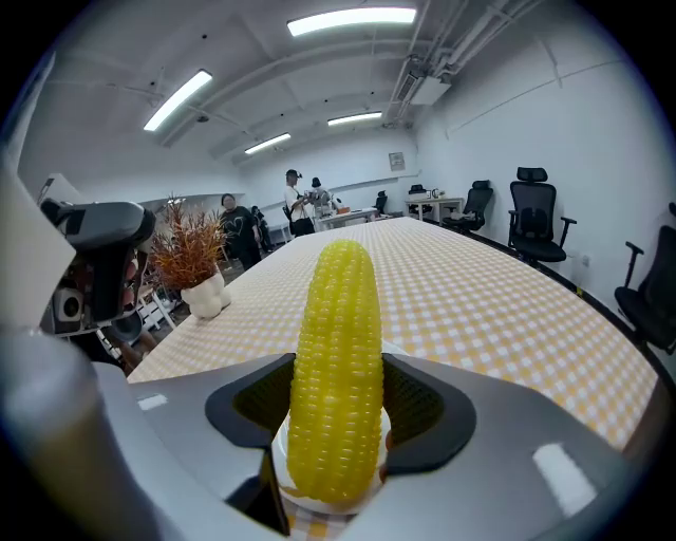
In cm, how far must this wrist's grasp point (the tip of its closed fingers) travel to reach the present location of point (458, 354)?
14.0

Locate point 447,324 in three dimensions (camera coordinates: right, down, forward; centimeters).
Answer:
(13.8, 6.7, 17.3)

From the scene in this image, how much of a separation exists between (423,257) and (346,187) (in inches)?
192.23

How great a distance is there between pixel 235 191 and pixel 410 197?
4766mm

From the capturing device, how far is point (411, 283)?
282 millimetres

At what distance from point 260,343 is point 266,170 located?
5663 mm

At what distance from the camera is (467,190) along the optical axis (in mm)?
2308

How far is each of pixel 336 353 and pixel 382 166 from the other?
5.40 metres

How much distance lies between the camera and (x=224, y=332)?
0.24 metres

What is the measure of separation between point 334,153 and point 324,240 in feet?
15.36

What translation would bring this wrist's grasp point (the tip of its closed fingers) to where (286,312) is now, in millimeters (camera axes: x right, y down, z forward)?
(-86, 19, 170)

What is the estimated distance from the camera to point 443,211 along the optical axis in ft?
11.10

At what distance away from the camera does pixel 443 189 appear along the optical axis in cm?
313.3

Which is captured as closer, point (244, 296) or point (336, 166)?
point (244, 296)

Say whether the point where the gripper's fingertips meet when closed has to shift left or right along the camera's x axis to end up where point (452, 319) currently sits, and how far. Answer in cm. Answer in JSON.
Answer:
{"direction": "right", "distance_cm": 15.7}

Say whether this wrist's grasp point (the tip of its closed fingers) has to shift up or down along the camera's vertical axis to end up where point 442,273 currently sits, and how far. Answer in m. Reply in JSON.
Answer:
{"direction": "up", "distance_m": 0.051}

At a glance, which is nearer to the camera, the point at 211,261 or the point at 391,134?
the point at 211,261

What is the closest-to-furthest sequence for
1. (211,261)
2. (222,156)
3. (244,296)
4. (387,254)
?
1. (211,261)
2. (244,296)
3. (387,254)
4. (222,156)

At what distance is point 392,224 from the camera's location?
2.847ft

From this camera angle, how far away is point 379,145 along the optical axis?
3.92 m

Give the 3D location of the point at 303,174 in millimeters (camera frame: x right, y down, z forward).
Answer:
(-1051, -2969, 4353)

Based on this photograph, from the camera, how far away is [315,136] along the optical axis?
12.315ft

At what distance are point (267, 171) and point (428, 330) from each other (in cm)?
573.8

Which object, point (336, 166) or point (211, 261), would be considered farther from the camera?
point (336, 166)

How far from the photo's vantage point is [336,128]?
11.611 ft

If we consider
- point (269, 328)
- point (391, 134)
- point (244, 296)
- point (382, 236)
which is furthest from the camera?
point (391, 134)

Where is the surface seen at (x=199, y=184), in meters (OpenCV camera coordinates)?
(-3.224, -2.040, 2.707)
